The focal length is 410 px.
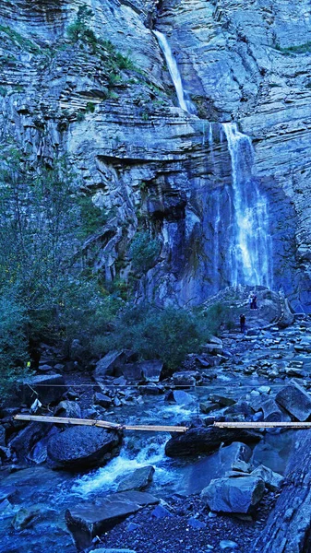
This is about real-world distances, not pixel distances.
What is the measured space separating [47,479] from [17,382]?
2142mm

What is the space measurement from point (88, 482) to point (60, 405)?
2211 millimetres

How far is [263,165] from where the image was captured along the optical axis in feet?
92.7

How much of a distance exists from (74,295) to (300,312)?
15698 mm

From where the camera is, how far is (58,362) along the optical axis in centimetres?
1145

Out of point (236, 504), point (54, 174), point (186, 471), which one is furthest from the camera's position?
point (54, 174)

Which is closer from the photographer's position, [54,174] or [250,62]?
[54,174]

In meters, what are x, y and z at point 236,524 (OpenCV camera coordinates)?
(0.81, 2.49, 4.15)

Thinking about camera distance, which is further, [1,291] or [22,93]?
[22,93]

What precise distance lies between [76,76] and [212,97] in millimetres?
11936

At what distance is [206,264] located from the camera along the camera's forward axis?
2695 cm

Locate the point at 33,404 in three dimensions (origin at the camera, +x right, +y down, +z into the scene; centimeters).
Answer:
(-233, 244, 792)

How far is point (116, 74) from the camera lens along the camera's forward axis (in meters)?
28.7

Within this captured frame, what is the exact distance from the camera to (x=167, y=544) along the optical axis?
13.2ft

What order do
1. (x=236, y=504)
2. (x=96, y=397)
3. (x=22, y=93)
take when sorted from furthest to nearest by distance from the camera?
(x=22, y=93) → (x=96, y=397) → (x=236, y=504)

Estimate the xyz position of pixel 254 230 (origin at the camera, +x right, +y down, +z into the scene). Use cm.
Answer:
(648, -300, 2722)

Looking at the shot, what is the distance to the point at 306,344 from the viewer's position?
14.7 metres

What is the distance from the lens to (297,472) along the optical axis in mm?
4785

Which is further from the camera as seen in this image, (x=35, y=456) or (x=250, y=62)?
(x=250, y=62)

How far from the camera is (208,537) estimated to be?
402 cm

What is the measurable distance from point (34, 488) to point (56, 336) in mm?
6176

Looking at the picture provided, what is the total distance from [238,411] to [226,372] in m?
4.23

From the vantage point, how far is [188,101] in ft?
109
